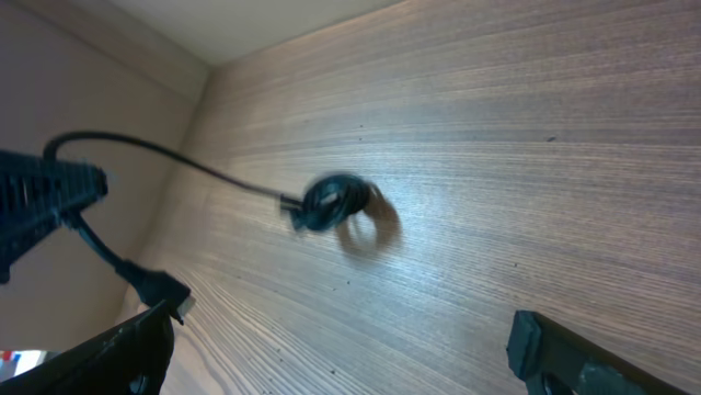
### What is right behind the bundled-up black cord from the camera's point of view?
A brown surface with a wood-grain pattern is behind the bundled cord.

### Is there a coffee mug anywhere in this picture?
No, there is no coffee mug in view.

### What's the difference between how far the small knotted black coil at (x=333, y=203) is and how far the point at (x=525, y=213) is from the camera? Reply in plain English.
Looks like 8.9 centimetres.

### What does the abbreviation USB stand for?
Universal Serial Bus

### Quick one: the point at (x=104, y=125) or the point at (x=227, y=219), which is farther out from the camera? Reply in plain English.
The point at (x=104, y=125) is more distant.

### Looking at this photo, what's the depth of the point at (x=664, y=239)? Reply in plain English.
Maybe 25.5 centimetres.

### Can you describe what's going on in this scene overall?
A brown wood-grain surface fills most of the view, with a bundled black cord and its shadow near the middle. A dark, ridged object with cable leading from it is at the left edge, and dark gripper parts show at the bottom corners. A plain pale area runs along the upper left.

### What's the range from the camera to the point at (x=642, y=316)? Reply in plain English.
Around 24.9 centimetres.

